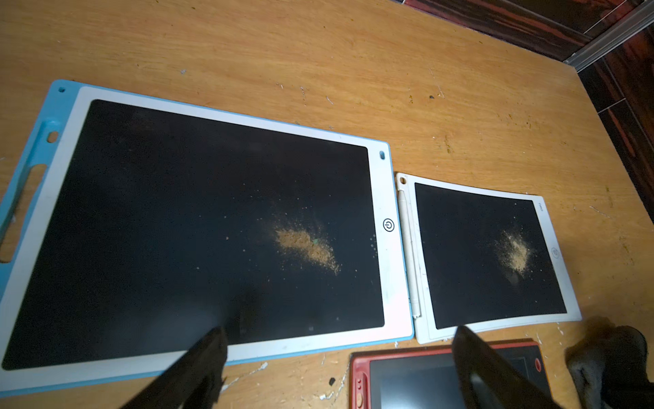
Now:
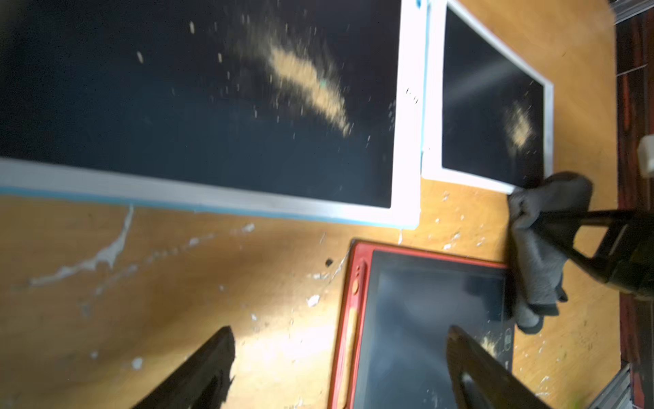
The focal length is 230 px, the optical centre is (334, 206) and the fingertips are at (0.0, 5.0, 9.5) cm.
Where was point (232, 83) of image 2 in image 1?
[252, 265]
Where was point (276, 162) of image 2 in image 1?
[284, 312]
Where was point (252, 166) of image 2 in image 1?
[267, 320]
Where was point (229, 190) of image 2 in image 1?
[249, 343]
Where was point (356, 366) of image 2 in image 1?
out of view
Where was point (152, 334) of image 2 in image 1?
out of view
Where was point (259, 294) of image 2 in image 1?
out of view
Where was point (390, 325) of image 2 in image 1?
out of view
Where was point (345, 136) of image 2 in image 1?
[336, 275]
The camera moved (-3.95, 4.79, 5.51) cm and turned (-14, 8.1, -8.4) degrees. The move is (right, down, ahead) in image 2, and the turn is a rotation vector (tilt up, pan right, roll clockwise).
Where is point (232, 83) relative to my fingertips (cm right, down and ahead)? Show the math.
In image 1: (252, 265)
Lens distortion: small, but non-square pixels can throw off triangulation
Estimated depth ≈ 12.0 cm
Right of the camera ≈ -5.3 cm
Down from the camera ≈ -6.1 cm
Offset = (right, down, depth) − fingertips = (-5.3, -6.1, 12.0) − (0.0, 5.0, 9.5) = (-5.3, -11.1, 2.5) cm
Is that point where the fingertips would close? no
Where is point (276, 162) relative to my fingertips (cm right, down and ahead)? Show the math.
In image 1: (284, 312)
Lens distortion: small, but non-square pixels can throw off triangulation
Estimated depth ≈ 13.0 cm
Right of the camera = (x − centre x) × depth ÷ focal length = (276 − 334) × 13.0 ÷ 230 = -3.3 cm
Down from the camera = (y − centre y) × depth ÷ focal length = (162 − 206) × 13.0 ÷ 230 = -2.5 cm
Offset = (right, down, depth) − fingertips = (-3.3, -2.5, 13.0) − (0.0, 5.0, 9.5) = (-3.3, -7.5, 3.5) cm
Is that point where the fingertips would close? no
